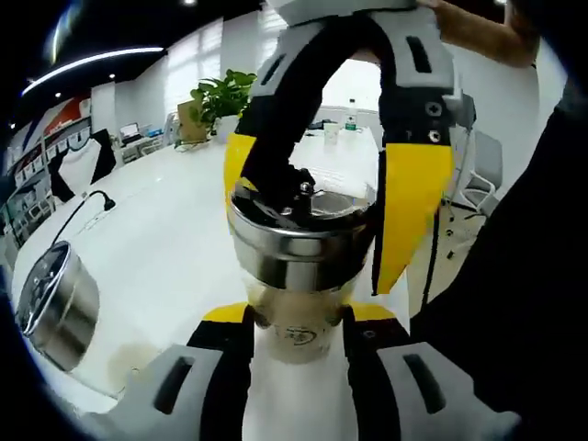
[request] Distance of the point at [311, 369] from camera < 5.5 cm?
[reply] nope
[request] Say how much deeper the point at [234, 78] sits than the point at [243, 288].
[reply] approx. 50.5 cm
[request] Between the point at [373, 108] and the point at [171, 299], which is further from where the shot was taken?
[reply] the point at [373, 108]
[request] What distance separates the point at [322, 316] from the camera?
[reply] approx. 7.3 cm
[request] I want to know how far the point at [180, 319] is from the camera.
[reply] approx. 13.0 cm
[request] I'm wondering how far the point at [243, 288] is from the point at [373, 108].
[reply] approx. 229.9 cm
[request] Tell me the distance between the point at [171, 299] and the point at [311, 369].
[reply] approx. 14.3 cm
